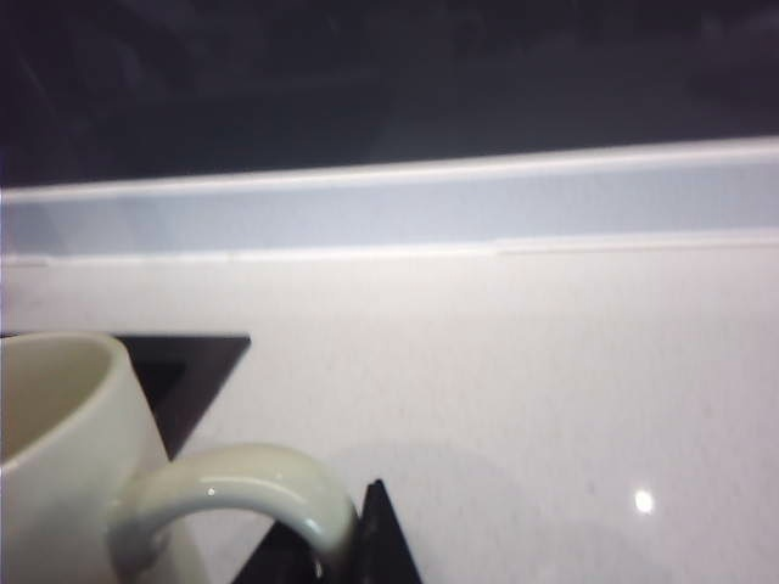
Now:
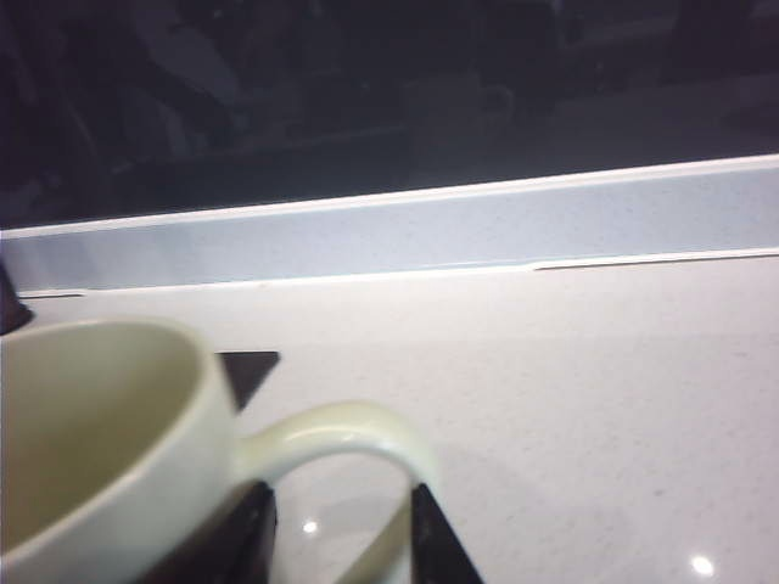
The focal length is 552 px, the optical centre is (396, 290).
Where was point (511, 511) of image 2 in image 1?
[463, 504]
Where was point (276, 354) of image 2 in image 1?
[248, 338]
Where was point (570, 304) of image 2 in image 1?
[528, 290]
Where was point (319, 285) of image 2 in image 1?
[288, 259]
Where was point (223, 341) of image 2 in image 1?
[192, 321]
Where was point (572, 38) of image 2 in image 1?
[541, 21]
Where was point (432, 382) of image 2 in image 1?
[397, 371]
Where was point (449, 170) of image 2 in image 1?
[417, 149]
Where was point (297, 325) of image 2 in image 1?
[267, 305]
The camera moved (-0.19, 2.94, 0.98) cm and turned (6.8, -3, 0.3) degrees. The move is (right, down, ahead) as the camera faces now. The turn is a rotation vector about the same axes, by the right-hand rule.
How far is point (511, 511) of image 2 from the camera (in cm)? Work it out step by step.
In image 1: (463, 504)
Lens distortion: small
Without the rotation = (463, 504) rotated by (-6.8, 3, -0.3) degrees = (499, 585)
Disparity in y = 585 - 511 = 74 px
Pixels from centre = 585 - 290 = 295 px
Depth = (focal length * move down - pixels from centre * move ahead) / disparity = (552 * 2.94 - 295 * 0.98) / 74 = (1622.88 - 289.1) / 74 = 1333.78 / 74 = 18.0 cm
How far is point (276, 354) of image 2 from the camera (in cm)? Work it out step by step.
In image 1: (248, 338)
Lens distortion: small
Without the rotation = (248, 338) rotated by (-6.8, 3, -0.3) degrees = (277, 405)
Disparity in y = 405 - 354 = 51 px
Pixels from centre = 405 - 290 = 115 px
Depth = (focal length * move down - pixels from centre * move ahead) / disparity = (552 * 2.94 - 115 * 0.98) / 51 = (1622.88 - 112.7) / 51 = 1510.18 / 51 = 29.6 cm
